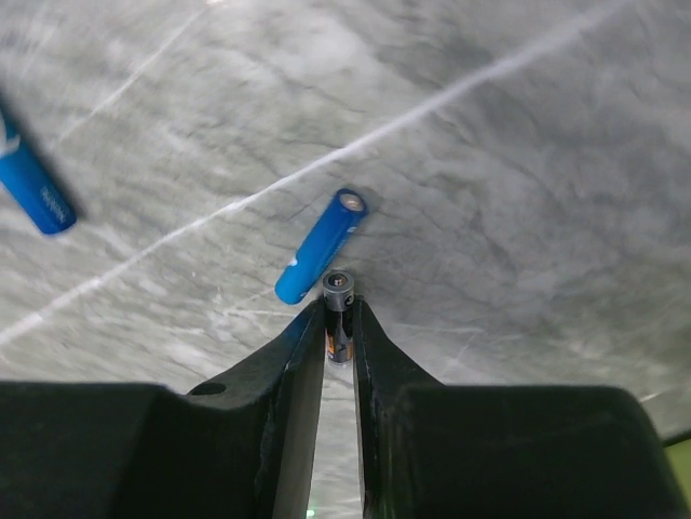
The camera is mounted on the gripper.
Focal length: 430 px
Q1. Tell me the distance between pixel column 199, row 194 and pixel column 642, row 268. (in cm)
A1. 13.4 centimeters

Q2. Give the depth of pixel column 642, row 268 relative to the camera. (in cm)
A2. 12.7 centimeters

Q3. Which is farther out, pixel column 203, row 236 or pixel column 493, row 361?
A3. pixel column 493, row 361

Q4. Could you estimate how far pixel column 498, row 222 is from the camera, in cm?
A4. 12.0 centimeters

Q5. Looking at this photo, what's the depth of pixel column 515, row 25, in cm?
A5. 8.6 centimeters

Q6. i need the depth for pixel column 199, row 194
(in cm)
A6. 12.2 centimeters

